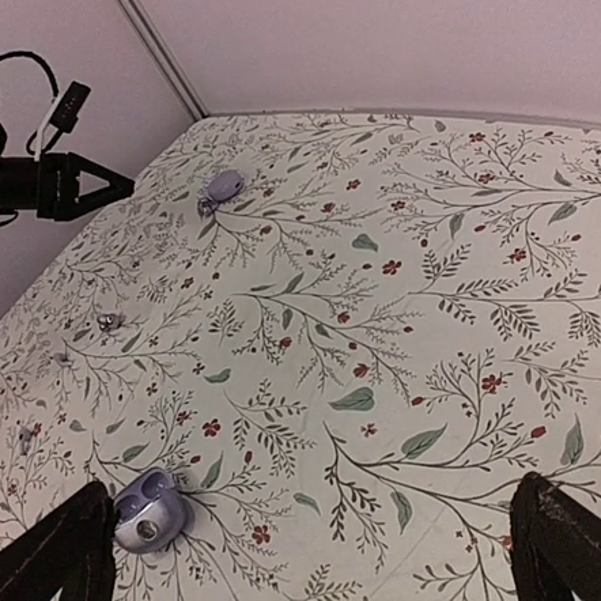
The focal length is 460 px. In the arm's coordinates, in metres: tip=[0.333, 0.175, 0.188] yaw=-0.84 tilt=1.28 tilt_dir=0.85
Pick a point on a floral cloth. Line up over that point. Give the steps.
Floral cloth: pixel (433, 309)
Going straight down, the gripper lands at: (444, 587)
Offset right in the picture ≈ 0.027 m (as if seen from straight overhead; perspective puts the point's pixel left of the landing spot)
Offset up in the picture ≈ 0.197 m
Picture right, in the arm's axes = (cos(yaw), sin(yaw)) = (cos(-0.84), sin(-0.84)) = (0.667, -0.745)
Picture up, in the arm's axes = (-sin(yaw), cos(yaw)) = (0.745, 0.667)
Move = offset right · picture right + offset up · picture up = 0.027 · (0.667, -0.745) + 0.197 · (0.745, 0.667) = (0.165, 0.111) m
New position = tip + move = (0.333, 0.175) + (0.165, 0.111) = (0.498, 0.286) m
Distance to move = √(0.165² + 0.111²) = 0.199 m
Lined up before moving (within 0.02 m)? 0.199 ≥ 0.02, so no
